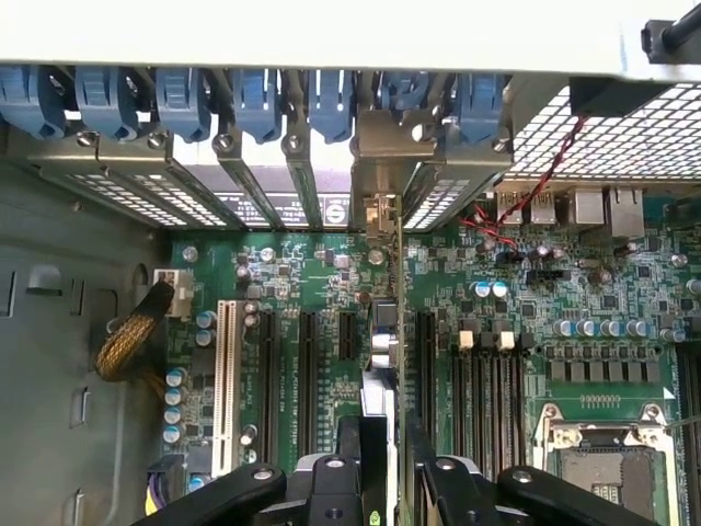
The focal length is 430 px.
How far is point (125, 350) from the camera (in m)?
0.16
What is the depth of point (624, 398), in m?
0.23
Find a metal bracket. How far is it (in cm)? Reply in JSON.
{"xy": [378, 214], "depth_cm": 18.2}
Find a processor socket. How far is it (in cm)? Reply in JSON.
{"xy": [597, 459], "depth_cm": 22.4}
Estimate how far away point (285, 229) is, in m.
0.23
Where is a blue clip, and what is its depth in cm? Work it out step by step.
Pixel: (329, 99)
Edge pixels: (309, 106), (353, 107)
Size in pixels = sqrt((353 - 309)^2 + (107 - 106)^2) = 44 px
Real size: about 1.2 cm
Distance from the camera = focal length * real size / size in pixels = 430 * 1.2 / 44 = 11.7 cm
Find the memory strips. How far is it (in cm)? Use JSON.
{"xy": [493, 385], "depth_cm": 22.7}
